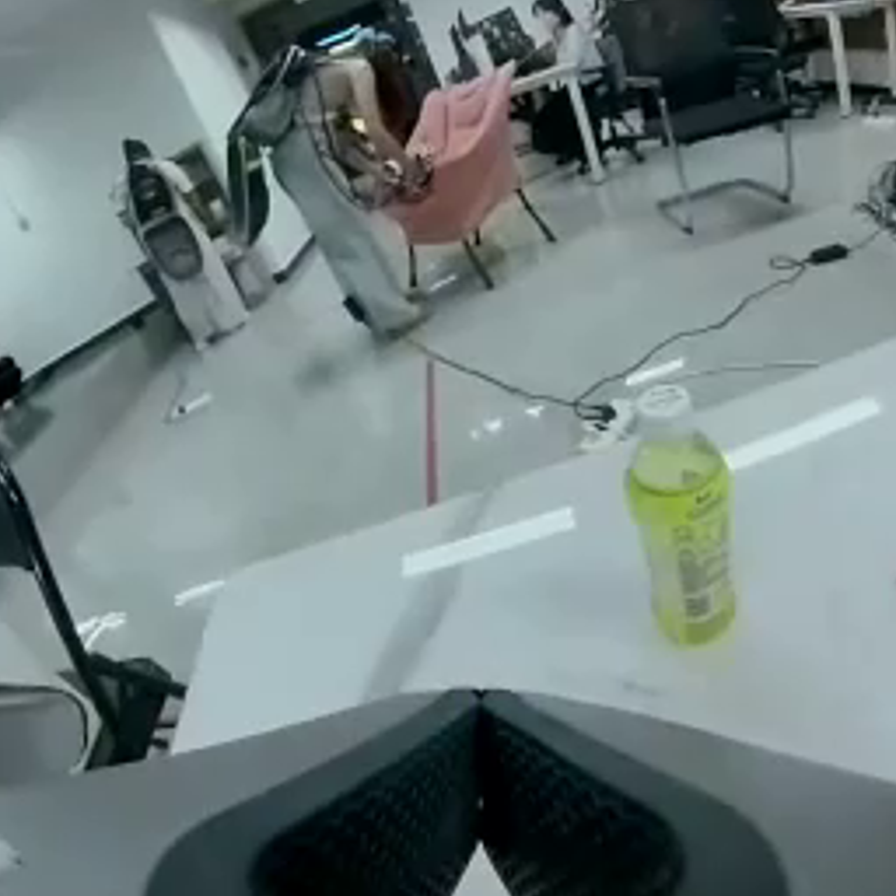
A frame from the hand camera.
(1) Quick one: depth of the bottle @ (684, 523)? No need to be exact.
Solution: About 29 cm from the camera.
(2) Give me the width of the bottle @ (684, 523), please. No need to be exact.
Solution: Best guess: 6 cm.
